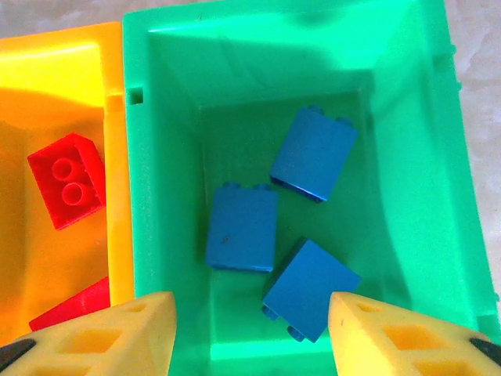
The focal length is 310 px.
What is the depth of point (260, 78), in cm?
15.9
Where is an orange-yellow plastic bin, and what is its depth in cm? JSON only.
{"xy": [61, 77], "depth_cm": 14.3}
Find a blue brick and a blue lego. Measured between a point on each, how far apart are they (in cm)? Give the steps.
Blue brick: at (240, 239), depth: about 15.0 cm
Blue lego: at (314, 153), depth: about 15.1 cm
Offset in the image plane: about 5.5 cm
Depth offset = 15.1 - 15.0 = 0.1 cm
Total distance = sqrt(offset in the image plane^2 + depth offset^2) = sqrt(5.5^2 + 0.1^2) = 5.5 cm
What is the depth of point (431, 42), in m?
0.108
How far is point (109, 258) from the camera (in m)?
0.113
